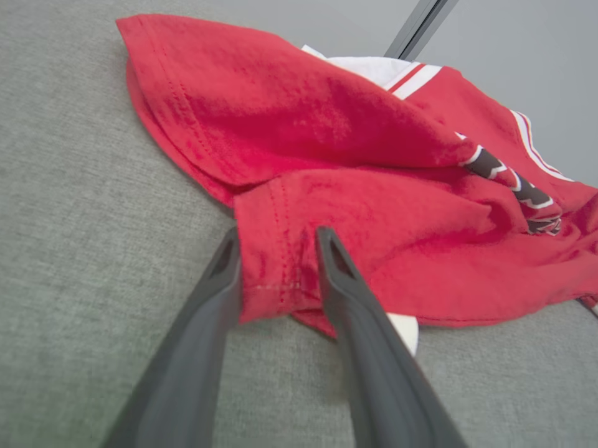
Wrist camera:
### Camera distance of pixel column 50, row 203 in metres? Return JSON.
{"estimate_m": 0.106}

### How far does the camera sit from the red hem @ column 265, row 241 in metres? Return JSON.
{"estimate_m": 0.108}

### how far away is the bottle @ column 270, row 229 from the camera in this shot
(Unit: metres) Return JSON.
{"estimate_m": null}

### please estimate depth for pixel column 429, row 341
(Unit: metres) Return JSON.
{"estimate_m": 0.144}

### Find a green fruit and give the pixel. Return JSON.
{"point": null}

